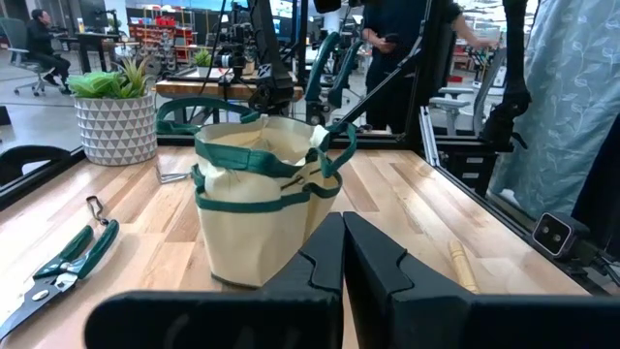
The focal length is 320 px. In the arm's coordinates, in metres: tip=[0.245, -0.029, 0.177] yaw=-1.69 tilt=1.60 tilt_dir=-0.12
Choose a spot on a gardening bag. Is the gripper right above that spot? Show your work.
Gardening bag: at (267, 179)
Going straight down, the gripper lands: below the image
Error right in the image ≈ -0.046 m
Error up in the image ≈ 0.154 m
Image right, in the arm's axes = (cos(yaw), sin(yaw)) = (cos(-1.69), sin(-1.69)) = (-0.119, -0.993)
Image up, in the arm's axes = (-sin(yaw), cos(yaw)) = (0.993, -0.119)
Move = error right × image right + error up × image up = -0.046 × (-0.119, -0.993) + 0.154 × (0.993, -0.119) = (0.158, 0.027) m
Goal = tip + move = (0.245, -0.029) + (0.158, 0.027) = (0.403, -0.002) m
Length of the move = √(0.158² + 0.027²) = 0.160 m
Lined up (within 0.02 m)? 0.160 ≥ 0.02, so no
